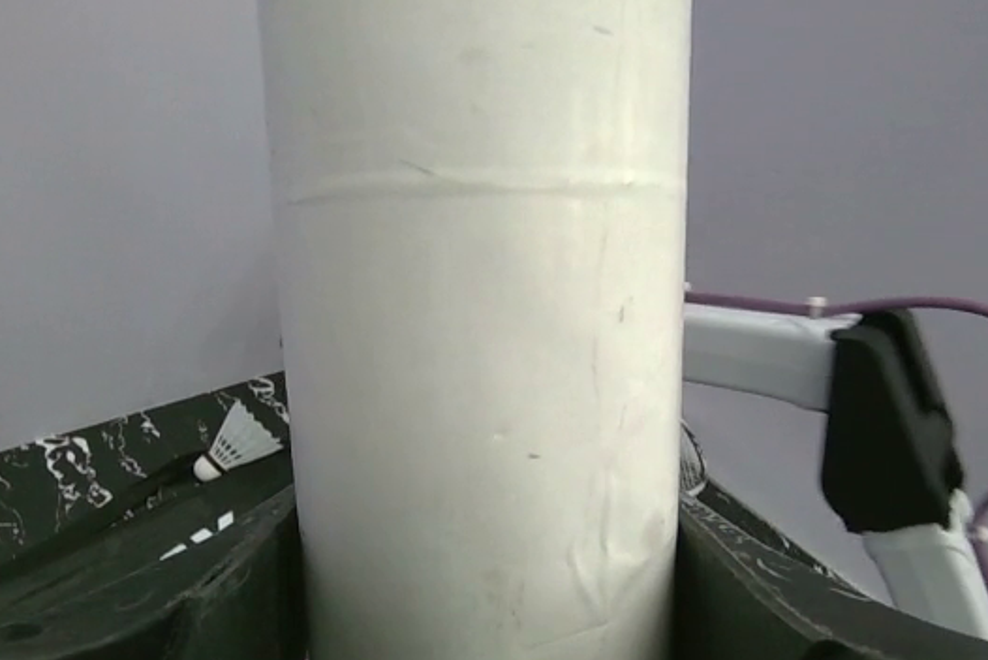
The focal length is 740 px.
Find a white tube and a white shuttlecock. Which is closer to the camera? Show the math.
White tube: at (479, 110), depth ≈ 8.7 cm
White shuttlecock: at (245, 440), depth ≈ 72.4 cm
Compare the depths: 8.7 < 72.4
Closer to the camera: white tube
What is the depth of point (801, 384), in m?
0.461
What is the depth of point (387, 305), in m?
0.093
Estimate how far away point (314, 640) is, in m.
0.118
